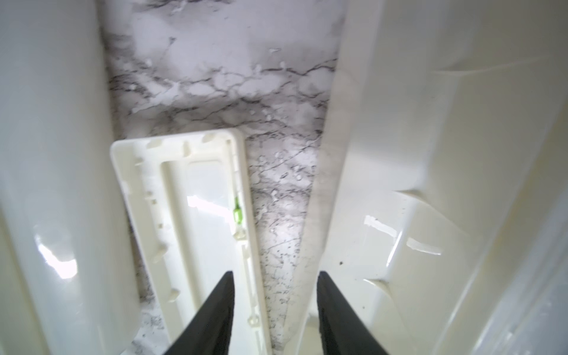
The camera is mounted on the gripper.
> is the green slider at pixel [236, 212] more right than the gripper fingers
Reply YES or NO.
NO
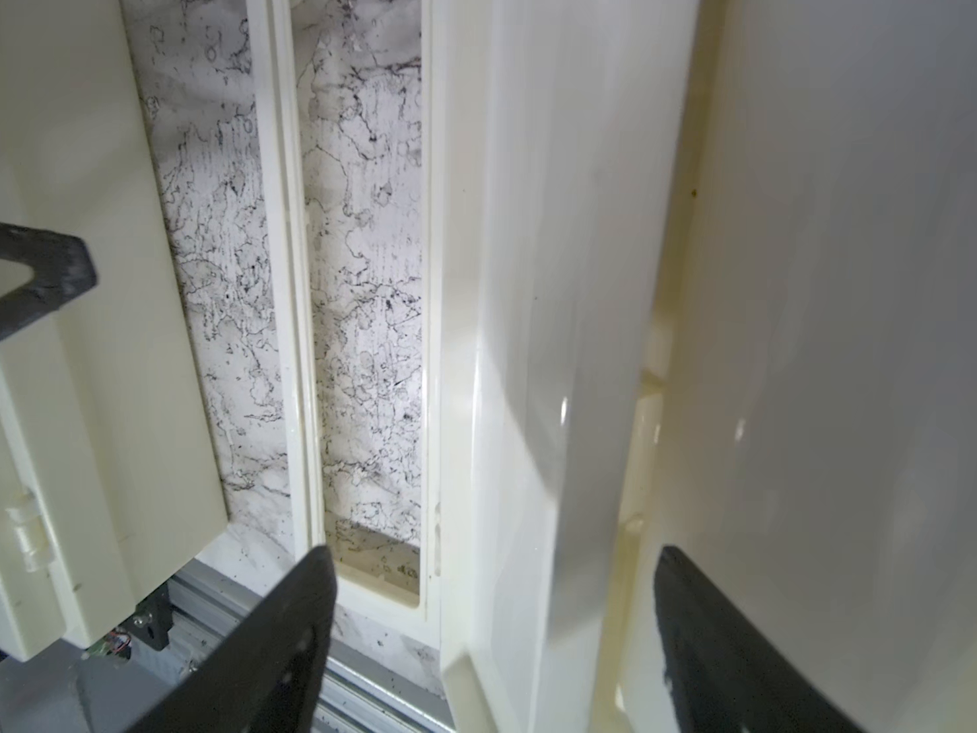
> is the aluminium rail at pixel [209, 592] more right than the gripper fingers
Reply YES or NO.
NO
